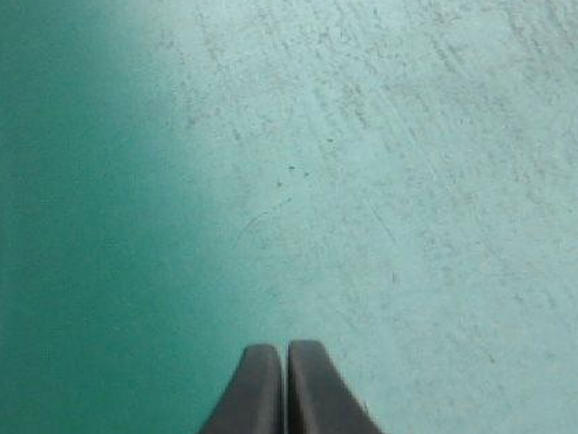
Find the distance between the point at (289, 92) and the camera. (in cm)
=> 43.4 cm
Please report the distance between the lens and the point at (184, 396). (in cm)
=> 33.2 cm
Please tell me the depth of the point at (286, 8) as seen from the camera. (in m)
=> 0.479 m
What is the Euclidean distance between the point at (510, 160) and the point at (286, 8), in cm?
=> 19.6 cm
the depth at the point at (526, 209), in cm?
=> 36.3 cm
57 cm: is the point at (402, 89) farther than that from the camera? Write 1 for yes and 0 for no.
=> 0
